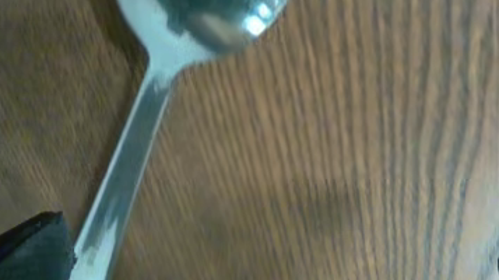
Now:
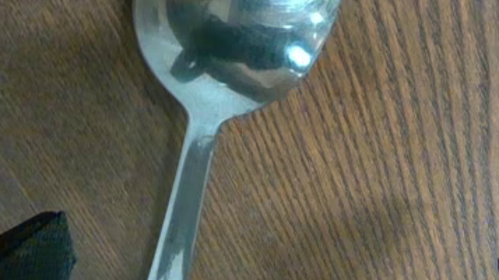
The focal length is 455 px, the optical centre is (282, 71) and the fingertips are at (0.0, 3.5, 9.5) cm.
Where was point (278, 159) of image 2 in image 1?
[228, 116]
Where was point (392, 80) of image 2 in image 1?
[343, 53]
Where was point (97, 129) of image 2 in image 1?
[54, 67]
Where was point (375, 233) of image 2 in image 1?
[310, 197]
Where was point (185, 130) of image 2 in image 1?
[143, 74]
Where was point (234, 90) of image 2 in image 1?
[196, 38]
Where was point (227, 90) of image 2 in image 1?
[190, 37]
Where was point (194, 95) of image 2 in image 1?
[159, 38]
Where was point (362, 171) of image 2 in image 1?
[306, 136]
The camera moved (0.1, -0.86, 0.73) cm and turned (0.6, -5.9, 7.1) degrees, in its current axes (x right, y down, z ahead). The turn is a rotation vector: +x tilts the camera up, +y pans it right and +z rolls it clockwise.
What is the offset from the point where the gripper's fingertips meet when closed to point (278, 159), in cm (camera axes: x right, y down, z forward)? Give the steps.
In image 1: (228, 116)
Lens distortion: small
With the camera's turn undone = (228, 116) rotated by (-0.6, 5.9, -7.1) degrees = (281, 124)
Parallax in y = 124 - 159 = -35 px
Pixels from centre = 124 - 71 = 53 px
Depth = (focal length · move down - pixels from centre · move ahead) / parallax = (455 · (-0.86) - 53 · 0.73) / (-35) = (-391.3 - 38.69) / (-35) = -429.99 / (-35) = 12.3 cm
Right of the camera = (x - centre x) · depth / focal length = (278 - 282) · 12.3 / 455 = -0.1 cm
Down from the camera = (y - centre y) · depth / focal length = (159 - 71) · 12.3 / 455 = 2.4 cm
Offset = (right, down, depth) - fingertips = (-0.1, 2.4, 12.3) - (0.0, 3.5, 9.5) = (-0.1, -1.1, 2.8) cm
If I closed now, would that point be between the fingertips? no
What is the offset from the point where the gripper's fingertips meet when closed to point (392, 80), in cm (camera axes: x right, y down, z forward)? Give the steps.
In image 1: (343, 53)
Lens distortion: small
With the camera's turn undone = (343, 53) rotated by (-0.6, 5.9, -7.1) degrees = (389, 47)
Parallax in y = 47 - 80 = -33 px
Pixels from centre = 47 - 71 = -24 px
Depth = (focal length · move down - pixels from centre · move ahead) / parallax = (455 · (-0.86) - (-24) · 0.73) / (-33) = (-391.3 - (-17.52)) / (-33) = -373.78 / (-33) = 11.3 cm
Right of the camera = (x - centre x) · depth / focal length = (392 - 282) · 11.3 / 455 = 2.7 cm
Down from the camera = (y - centre y) · depth / focal length = (80 - 71) · 11.3 / 455 = 0.2 cm
Offset = (right, down, depth) - fingertips = (2.7, 0.2, 11.3) - (0.0, 3.5, 9.5) = (2.7, -3.3, 1.8) cm
If I closed now, would that point be between the fingertips? no
